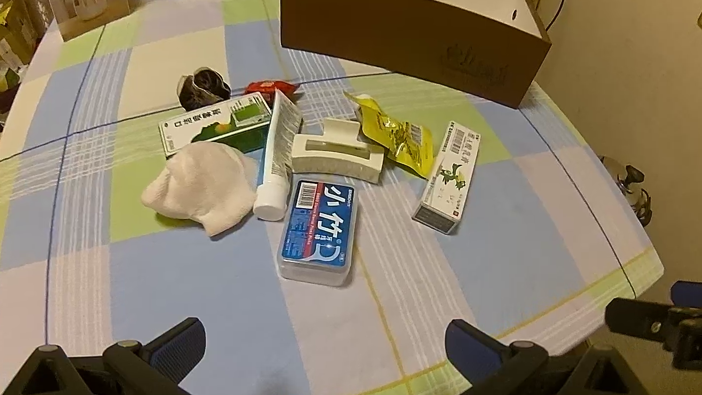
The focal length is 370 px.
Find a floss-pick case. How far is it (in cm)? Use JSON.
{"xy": [318, 231], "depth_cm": 28.5}
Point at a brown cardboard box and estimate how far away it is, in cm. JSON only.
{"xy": [408, 27], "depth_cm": 38.8}
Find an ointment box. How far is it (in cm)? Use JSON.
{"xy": [446, 177], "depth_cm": 33.0}
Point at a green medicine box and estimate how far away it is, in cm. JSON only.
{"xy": [214, 127], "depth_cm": 33.9}
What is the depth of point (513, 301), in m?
0.30
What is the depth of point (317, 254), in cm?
27.6
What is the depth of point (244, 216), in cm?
31.4
